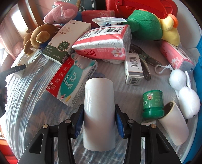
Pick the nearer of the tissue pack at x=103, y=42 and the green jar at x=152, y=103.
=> green jar
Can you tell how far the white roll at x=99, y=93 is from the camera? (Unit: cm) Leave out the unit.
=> 9.9
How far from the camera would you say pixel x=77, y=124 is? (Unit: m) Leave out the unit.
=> 0.074
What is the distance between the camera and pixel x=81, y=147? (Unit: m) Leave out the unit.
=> 0.105
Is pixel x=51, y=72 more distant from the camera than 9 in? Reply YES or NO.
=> NO
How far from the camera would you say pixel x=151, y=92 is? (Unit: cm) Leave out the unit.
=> 10.1
